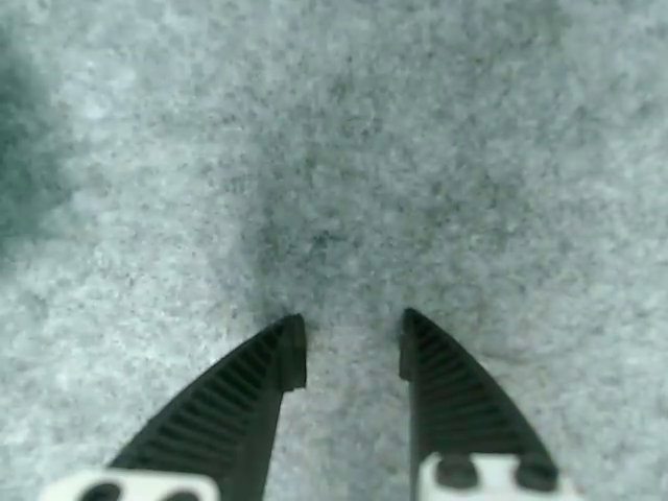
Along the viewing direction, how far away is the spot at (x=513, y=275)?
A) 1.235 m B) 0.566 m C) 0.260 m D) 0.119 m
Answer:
D
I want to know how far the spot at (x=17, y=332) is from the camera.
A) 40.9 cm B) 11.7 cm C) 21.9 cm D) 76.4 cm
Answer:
B
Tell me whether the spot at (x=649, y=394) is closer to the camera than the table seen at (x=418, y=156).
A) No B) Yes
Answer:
A
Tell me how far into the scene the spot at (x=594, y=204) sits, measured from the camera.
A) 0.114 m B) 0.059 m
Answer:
A
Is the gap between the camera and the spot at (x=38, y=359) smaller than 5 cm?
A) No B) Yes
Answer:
A
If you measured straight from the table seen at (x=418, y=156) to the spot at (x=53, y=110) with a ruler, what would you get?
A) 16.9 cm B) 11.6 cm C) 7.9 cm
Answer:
C
